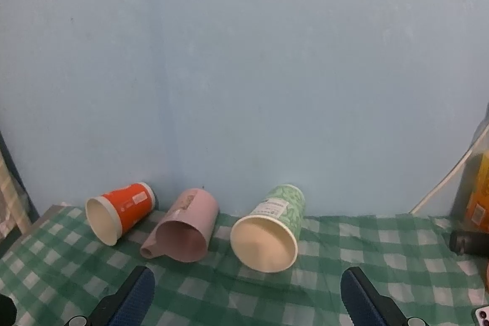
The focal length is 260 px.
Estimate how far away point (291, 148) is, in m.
0.38
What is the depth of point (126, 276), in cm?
33.4
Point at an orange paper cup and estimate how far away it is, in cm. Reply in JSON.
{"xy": [115, 212], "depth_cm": 36.1}
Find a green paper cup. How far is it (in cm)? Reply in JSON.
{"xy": [264, 238], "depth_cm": 37.7}
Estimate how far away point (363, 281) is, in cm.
9.6
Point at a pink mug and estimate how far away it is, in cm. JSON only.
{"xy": [180, 236], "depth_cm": 37.0}
